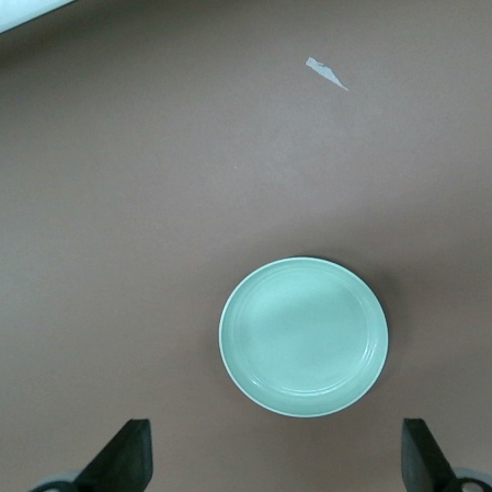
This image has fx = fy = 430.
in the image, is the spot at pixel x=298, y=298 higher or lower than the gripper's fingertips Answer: higher
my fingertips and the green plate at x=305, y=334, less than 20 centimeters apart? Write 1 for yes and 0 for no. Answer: 0
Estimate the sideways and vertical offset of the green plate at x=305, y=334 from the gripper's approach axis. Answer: 1.0 centimeters to the right and 4.9 centimeters down
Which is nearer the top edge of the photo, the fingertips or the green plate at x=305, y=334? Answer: the green plate at x=305, y=334
